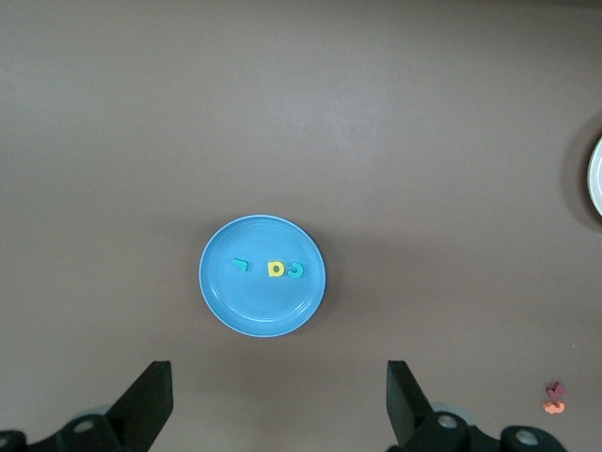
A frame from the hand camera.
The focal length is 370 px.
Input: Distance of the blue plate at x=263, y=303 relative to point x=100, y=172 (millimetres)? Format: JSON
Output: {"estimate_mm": 334}
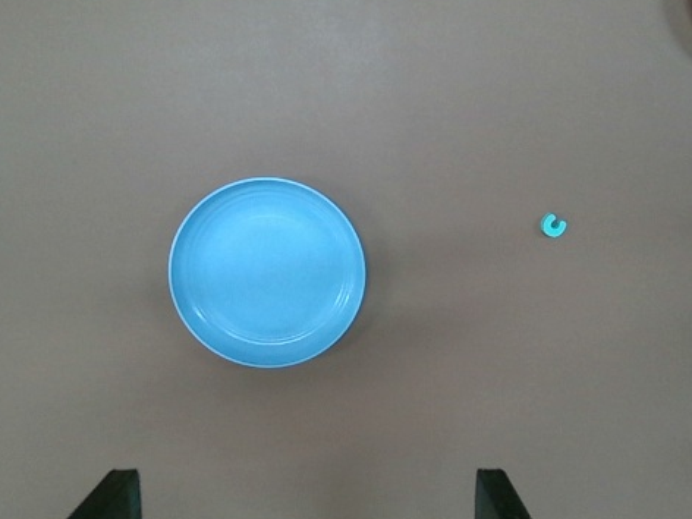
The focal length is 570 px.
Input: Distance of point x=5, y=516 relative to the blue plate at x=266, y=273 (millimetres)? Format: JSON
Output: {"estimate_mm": 419}
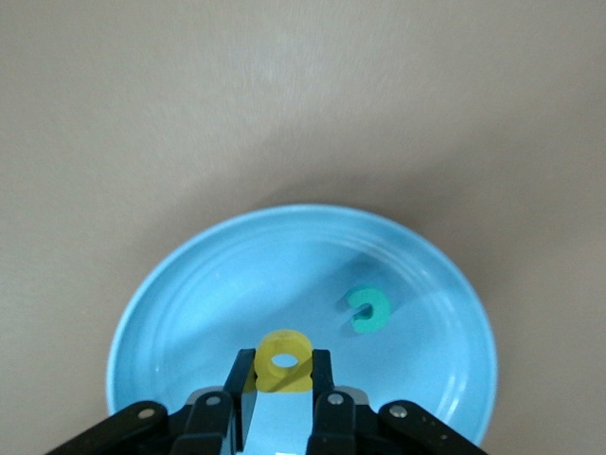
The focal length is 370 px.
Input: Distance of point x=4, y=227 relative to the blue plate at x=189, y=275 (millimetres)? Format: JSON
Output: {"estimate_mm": 98}
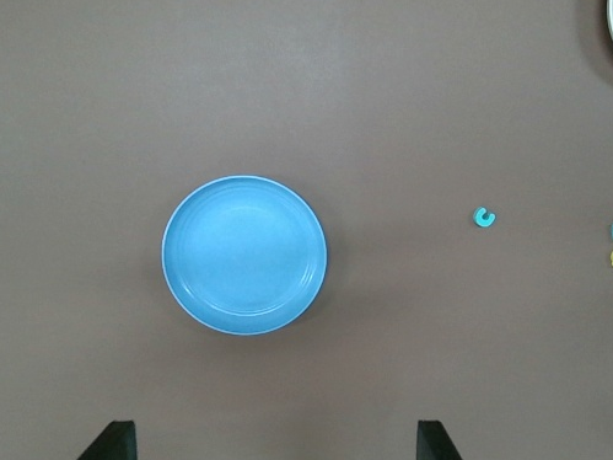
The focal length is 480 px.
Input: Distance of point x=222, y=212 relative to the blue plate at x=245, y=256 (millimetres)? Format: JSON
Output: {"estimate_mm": 62}
